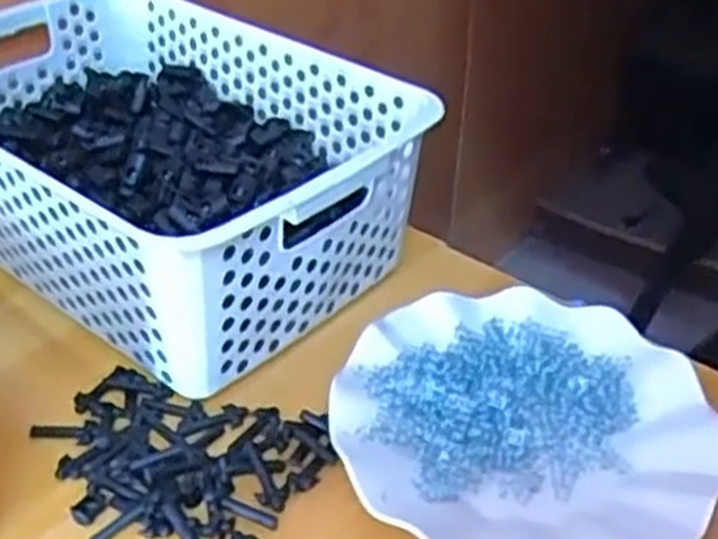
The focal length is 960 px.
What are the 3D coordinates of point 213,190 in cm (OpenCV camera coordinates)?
(-8.4, -4.6, 55.1)

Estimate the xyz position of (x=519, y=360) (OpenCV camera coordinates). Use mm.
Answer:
(86, 48, 512)

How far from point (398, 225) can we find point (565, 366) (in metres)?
0.129

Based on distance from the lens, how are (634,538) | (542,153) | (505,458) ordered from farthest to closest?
(542,153), (505,458), (634,538)

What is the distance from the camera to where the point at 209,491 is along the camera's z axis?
453mm

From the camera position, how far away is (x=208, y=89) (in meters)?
0.649

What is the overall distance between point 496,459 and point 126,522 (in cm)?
17.3

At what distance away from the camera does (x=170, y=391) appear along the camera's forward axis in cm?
50.3

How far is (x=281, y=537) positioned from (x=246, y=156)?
0.242 metres

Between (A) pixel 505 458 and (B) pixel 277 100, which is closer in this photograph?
(A) pixel 505 458

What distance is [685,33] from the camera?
1.421 m

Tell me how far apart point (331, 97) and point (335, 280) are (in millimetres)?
128

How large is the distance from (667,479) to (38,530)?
0.948ft

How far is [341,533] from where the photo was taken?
43.4cm

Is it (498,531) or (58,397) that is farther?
(58,397)

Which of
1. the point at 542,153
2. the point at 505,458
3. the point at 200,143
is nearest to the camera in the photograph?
the point at 505,458

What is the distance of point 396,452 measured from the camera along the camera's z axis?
0.459m

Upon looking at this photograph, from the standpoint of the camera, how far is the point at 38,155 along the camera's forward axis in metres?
0.600

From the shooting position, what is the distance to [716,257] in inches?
57.19

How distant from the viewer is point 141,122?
2.082 feet

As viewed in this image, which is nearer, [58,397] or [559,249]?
[58,397]

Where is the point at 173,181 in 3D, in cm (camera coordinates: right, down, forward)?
(-11.0, -5.2, 56.6)

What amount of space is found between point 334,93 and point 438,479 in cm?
25.5
